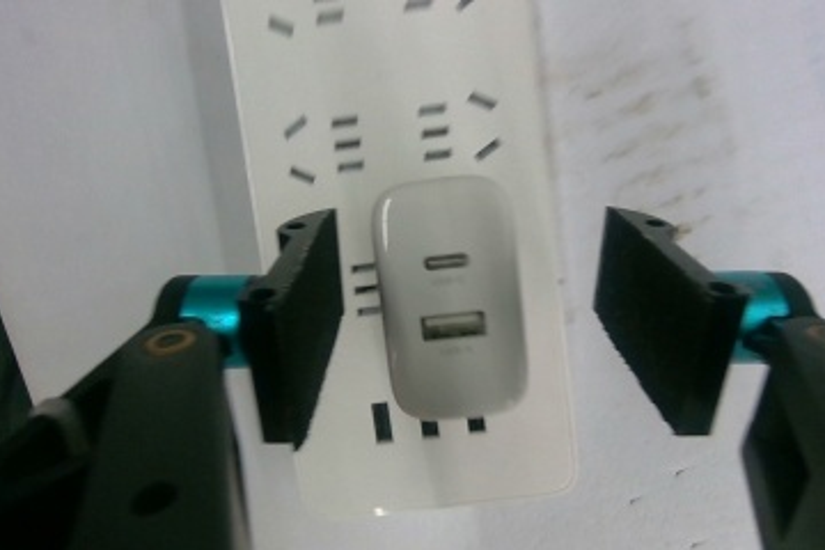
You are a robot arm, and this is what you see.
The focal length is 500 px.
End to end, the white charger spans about 6.8 cm.
